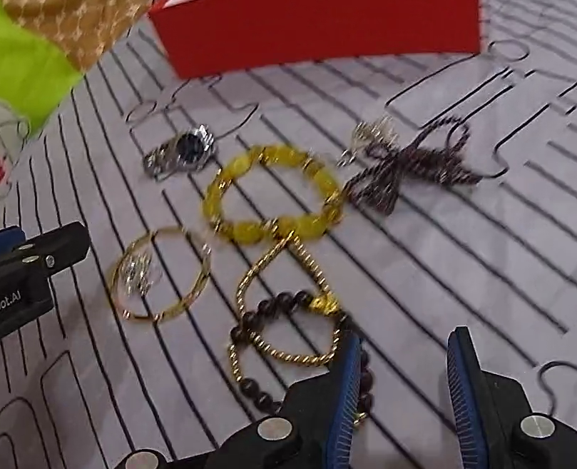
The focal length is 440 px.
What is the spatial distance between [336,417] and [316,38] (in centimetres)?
24.8

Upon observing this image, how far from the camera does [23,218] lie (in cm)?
30.3

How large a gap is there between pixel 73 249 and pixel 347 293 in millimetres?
133

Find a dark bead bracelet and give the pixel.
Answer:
(257, 320)

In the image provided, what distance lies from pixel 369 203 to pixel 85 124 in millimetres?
272

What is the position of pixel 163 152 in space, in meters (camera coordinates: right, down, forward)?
(-0.080, -0.050, 0.267)

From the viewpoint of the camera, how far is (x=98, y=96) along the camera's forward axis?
1.217 ft

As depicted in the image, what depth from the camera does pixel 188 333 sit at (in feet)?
0.644

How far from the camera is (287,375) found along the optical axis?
6.66 inches

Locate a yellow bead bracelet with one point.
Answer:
(274, 201)

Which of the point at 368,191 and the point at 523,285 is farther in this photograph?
the point at 368,191

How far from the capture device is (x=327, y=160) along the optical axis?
22.7cm

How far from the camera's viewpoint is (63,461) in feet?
0.581

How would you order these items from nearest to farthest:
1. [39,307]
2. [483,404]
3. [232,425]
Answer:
[483,404] → [39,307] → [232,425]

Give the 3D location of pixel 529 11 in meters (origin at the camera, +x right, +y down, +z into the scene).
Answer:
(0.166, -0.167, 0.258)

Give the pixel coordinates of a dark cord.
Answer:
[414,170]

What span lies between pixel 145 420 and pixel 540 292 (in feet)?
0.574

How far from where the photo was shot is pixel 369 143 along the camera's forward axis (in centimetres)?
22.5

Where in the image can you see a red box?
(327,6)

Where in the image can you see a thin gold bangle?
(159, 280)

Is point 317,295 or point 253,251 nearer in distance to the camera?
point 317,295

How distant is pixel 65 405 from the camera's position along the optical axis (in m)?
0.196

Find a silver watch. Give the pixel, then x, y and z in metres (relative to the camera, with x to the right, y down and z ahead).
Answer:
[178, 153], at (-0.068, -0.048, 0.259)
